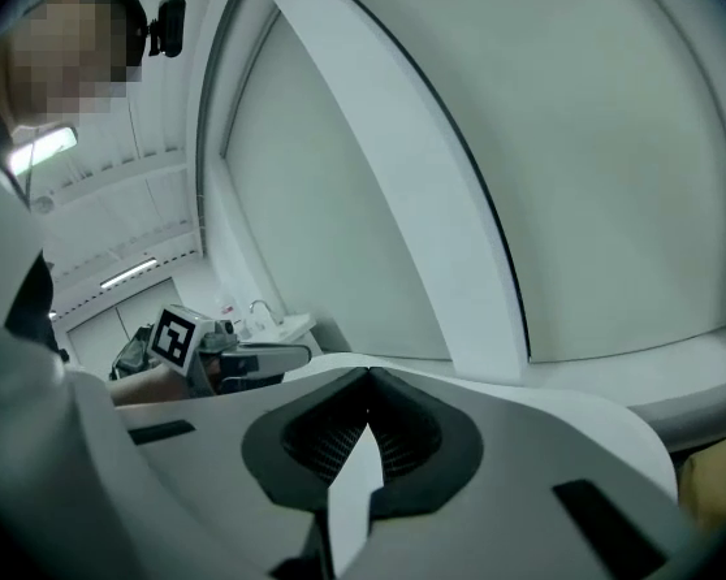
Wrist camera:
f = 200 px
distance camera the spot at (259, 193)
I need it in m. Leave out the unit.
1.342
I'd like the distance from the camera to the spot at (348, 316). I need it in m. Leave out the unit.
1.232
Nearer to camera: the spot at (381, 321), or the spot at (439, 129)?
spot at (439, 129)
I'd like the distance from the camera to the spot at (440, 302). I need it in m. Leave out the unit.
0.543
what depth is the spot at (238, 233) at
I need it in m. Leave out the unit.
1.690
